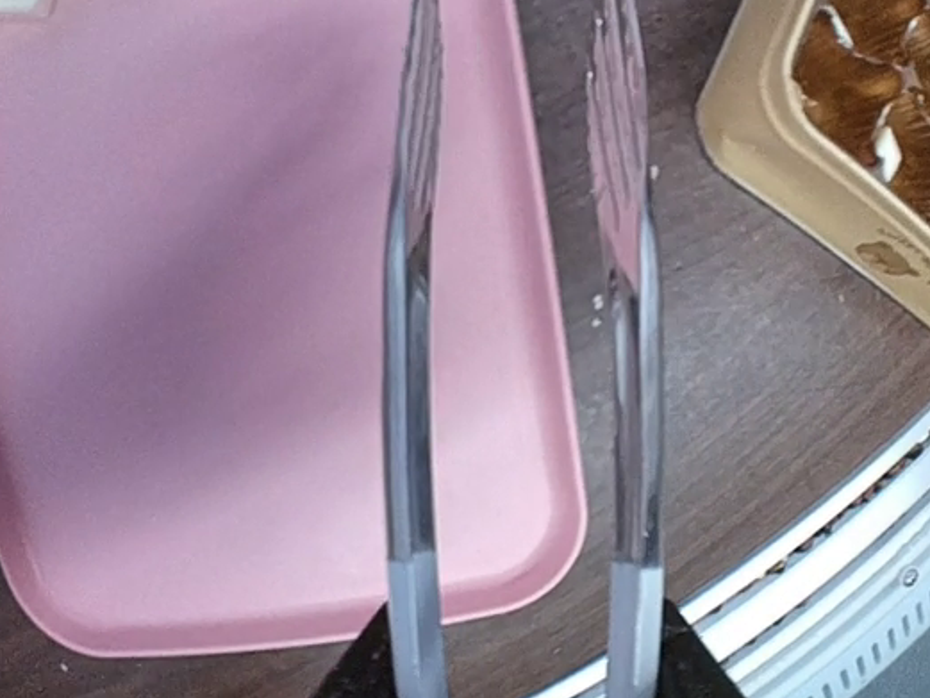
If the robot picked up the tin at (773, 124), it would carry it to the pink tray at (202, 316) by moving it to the left in the frame.
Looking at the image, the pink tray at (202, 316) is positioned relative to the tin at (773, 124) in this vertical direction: down.
